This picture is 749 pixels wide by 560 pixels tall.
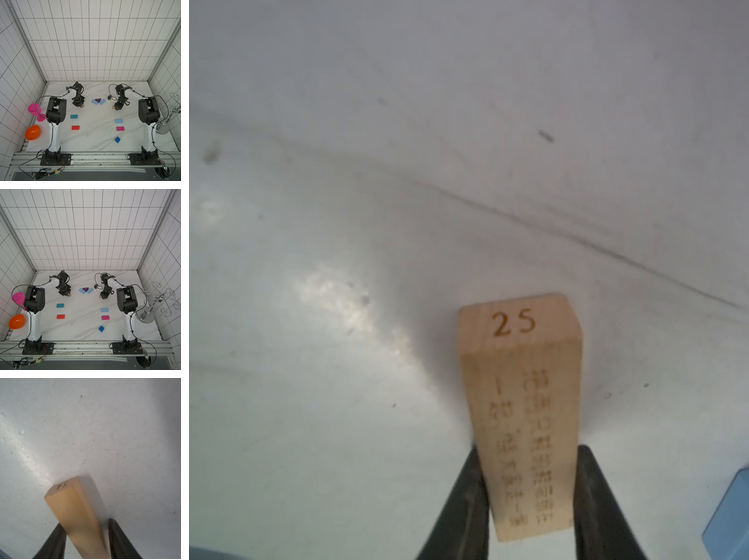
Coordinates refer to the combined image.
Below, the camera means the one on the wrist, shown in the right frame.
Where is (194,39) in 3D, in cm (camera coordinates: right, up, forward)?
(-3.5, 2.9, 4.8)

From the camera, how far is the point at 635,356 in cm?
8.0

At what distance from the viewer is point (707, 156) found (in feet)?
0.18

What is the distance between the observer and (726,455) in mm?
110

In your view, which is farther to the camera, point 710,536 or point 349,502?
point 710,536

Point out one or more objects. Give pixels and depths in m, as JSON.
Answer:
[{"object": "tan block", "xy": [521, 412], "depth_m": 0.069}]

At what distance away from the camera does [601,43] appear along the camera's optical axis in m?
0.05

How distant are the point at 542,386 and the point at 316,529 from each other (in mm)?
91

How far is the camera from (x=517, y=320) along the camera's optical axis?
66 mm

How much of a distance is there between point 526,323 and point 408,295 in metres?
0.03

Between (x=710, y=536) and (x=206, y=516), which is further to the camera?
(x=710, y=536)

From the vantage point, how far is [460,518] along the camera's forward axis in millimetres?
74

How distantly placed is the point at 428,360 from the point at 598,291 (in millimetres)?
43

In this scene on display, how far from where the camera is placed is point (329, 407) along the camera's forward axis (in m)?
0.08

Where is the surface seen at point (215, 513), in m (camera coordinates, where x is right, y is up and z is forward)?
(-0.068, -0.060, 0.099)

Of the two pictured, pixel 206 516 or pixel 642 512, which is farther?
pixel 642 512

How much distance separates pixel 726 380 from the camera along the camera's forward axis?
0.09m

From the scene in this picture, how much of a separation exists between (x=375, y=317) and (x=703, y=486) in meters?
0.15
